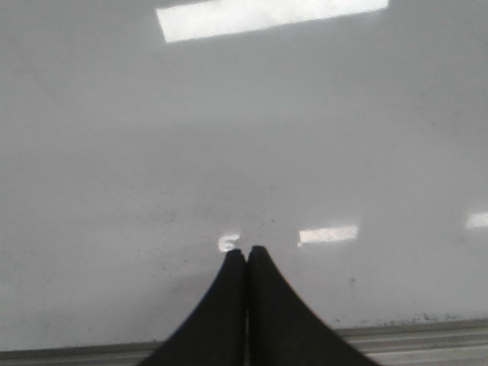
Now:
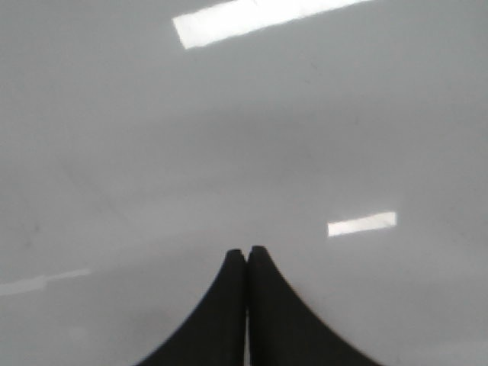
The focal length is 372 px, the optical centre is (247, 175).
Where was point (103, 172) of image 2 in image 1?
[35, 37]
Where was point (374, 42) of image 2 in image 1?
out of view
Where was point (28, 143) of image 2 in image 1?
out of view
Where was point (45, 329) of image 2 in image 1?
out of view
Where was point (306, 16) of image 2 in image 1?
out of view
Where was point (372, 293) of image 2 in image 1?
[332, 196]
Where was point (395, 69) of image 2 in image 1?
out of view
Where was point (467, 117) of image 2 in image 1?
[451, 13]
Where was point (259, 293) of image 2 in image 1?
on the gripper
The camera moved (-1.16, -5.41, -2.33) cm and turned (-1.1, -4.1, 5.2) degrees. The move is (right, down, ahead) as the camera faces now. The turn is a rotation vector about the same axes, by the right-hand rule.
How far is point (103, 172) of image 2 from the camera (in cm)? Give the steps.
Match in image 1: (35, 37)
Lens distortion: small
Without the rotation = (35, 37) rotated by (1.1, 4.1, -5.2) degrees = (56, 52)
Disparity in y = 52 - 172 = -120 px
Pixels from centre = 52 - 175 = -123 px
Depth = (focal length * move down - pixels from centre * move ahead) / disparity = (372 * (-5.41) - (-123) * (-2.33)) / (-120) = (-2012.52 - 286.59) / (-120) = -2299.11 / (-120) = 19.2 cm
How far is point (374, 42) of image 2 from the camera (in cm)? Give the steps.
Match in image 1: out of view, so can't triangulate
Estimated depth ~ 18.4 cm
